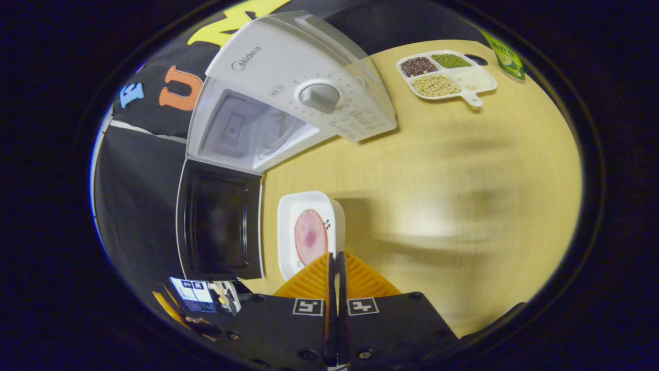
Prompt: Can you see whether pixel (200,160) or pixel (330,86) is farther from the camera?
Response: It would be pixel (200,160).

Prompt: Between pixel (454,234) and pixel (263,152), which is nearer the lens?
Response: Pixel (454,234), it seems.

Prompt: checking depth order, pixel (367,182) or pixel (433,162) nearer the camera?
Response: Pixel (433,162) is nearer.

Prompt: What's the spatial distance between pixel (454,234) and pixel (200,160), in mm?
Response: I get 540 millimetres.

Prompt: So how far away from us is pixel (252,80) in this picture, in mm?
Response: I'd say 108 millimetres.

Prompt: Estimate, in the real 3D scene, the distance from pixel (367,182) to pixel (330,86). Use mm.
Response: Somewhere around 163 millimetres.

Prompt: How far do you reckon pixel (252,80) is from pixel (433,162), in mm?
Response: Around 231 millimetres, point to point.

